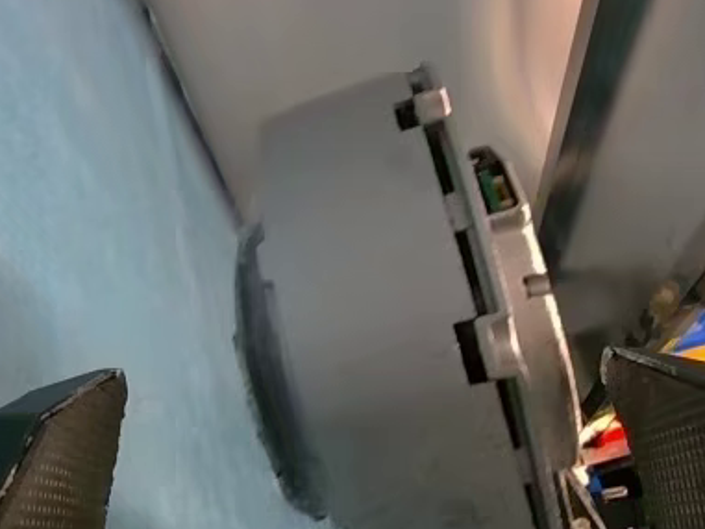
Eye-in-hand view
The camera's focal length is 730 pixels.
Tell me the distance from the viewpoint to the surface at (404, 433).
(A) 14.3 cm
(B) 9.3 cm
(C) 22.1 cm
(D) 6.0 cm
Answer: B
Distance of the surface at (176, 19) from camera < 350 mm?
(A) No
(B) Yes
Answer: A
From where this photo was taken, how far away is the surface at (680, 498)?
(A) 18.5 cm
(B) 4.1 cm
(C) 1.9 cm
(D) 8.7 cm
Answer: D
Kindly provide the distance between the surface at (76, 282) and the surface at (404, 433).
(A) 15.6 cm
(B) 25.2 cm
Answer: A
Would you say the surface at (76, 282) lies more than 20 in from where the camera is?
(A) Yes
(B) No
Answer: B
